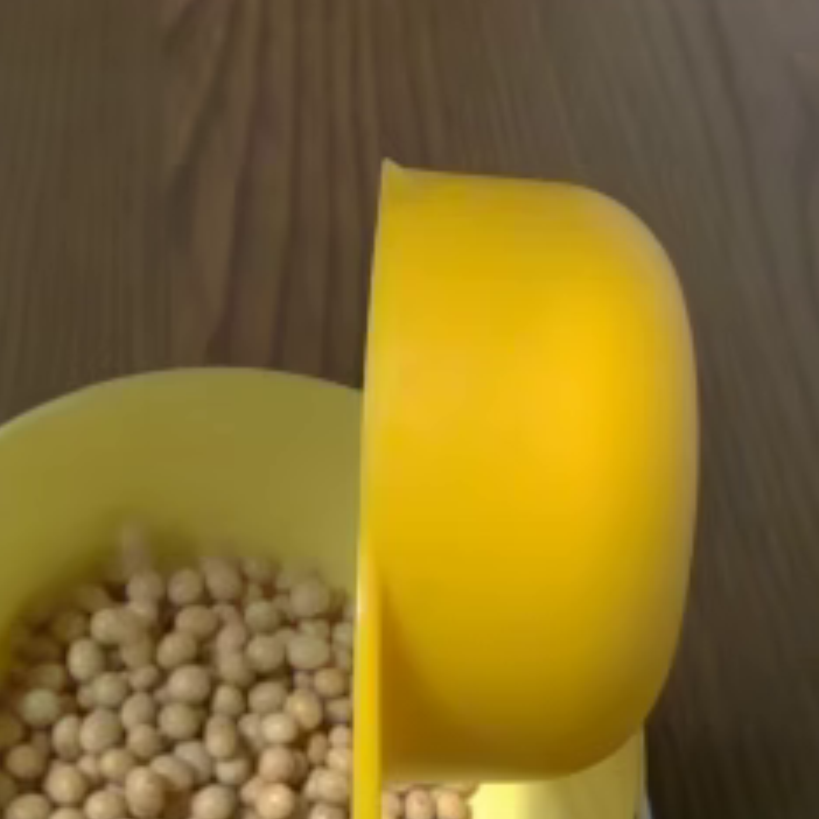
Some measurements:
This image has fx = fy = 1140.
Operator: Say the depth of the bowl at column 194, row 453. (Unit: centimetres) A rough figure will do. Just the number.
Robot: 20
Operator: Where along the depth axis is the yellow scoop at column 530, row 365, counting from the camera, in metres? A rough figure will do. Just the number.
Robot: 0.10
